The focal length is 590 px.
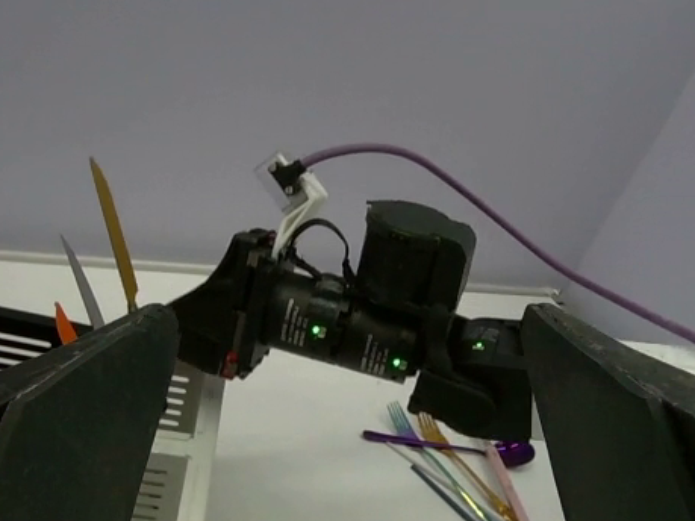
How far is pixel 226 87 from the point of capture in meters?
0.710

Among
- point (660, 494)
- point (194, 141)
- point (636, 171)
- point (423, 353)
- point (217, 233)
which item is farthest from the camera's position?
point (636, 171)

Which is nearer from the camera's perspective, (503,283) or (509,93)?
(509,93)

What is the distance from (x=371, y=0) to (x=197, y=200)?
33.7 centimetres

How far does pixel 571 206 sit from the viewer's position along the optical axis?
3.362 ft

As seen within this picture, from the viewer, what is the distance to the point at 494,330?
0.397m

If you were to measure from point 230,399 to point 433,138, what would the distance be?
0.459 m

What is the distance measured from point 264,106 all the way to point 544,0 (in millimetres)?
397

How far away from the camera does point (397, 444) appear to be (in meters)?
0.655

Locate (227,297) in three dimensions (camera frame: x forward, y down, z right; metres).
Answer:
(0.395, 0.024, -0.079)

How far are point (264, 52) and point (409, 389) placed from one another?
0.445 m

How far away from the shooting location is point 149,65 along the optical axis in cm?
66.9

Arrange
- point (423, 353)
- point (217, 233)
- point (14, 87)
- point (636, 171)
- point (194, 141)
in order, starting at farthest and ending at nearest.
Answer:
point (636, 171), point (217, 233), point (194, 141), point (14, 87), point (423, 353)

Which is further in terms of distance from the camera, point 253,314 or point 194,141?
point 194,141

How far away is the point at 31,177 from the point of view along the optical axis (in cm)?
70.5

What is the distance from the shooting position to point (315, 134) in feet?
2.573

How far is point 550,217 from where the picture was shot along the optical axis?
1023 mm

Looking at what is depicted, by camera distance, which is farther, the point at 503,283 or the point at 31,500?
the point at 503,283

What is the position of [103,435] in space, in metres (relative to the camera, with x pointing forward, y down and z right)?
(0.111, 0.032, -0.045)

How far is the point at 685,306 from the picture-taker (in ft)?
3.025

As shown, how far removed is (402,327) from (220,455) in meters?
0.277

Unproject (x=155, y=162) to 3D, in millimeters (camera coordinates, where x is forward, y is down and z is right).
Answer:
(741, -121, -238)

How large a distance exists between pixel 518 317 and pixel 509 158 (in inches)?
10.77
